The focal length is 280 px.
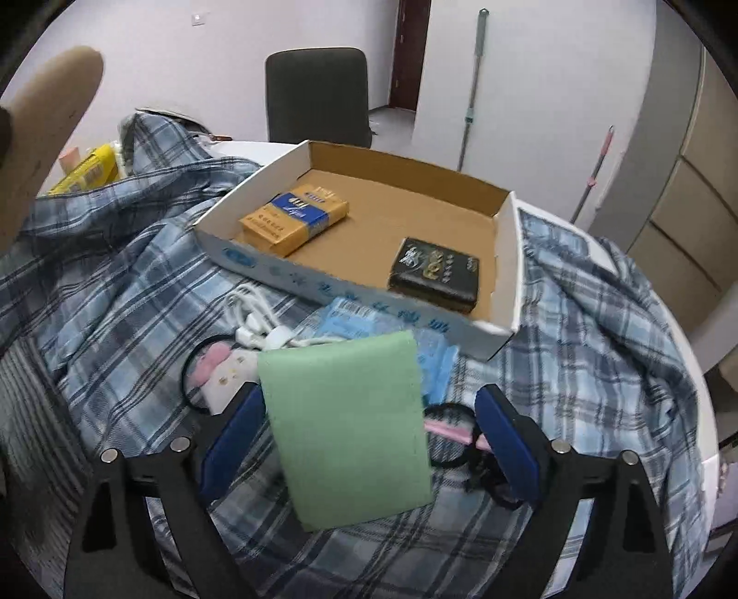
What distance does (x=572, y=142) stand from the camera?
814 mm

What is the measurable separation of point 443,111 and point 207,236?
49.88 inches

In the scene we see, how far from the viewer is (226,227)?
222 millimetres

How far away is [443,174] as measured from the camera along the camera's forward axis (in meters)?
0.270

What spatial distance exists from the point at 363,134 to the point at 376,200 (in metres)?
0.928

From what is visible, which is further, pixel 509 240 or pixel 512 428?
pixel 509 240

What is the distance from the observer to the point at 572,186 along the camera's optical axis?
3.124 feet

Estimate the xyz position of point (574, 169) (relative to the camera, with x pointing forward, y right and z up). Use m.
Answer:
(0.889, 0.913, 0.610)

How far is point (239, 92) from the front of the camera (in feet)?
4.567

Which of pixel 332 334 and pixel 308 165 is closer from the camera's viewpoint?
pixel 332 334

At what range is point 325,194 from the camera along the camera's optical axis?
25.5 cm

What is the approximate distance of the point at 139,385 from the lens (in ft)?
0.479

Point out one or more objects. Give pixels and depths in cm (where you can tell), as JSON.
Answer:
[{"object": "orange pack", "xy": [295, 220], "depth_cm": 22.8}, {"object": "white cable", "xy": [258, 322]}, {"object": "green cloth", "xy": [350, 429], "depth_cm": 10.5}, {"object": "black pack", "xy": [434, 273], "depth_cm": 19.6}, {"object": "cardboard tray", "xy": [507, 272], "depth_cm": 20.1}]

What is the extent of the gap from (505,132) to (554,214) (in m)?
0.456

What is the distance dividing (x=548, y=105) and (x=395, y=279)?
123.1 centimetres

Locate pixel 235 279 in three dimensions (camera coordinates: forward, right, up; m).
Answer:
(0.214, -0.109, 0.023)

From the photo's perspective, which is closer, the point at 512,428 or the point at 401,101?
the point at 512,428

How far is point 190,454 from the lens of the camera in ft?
0.200
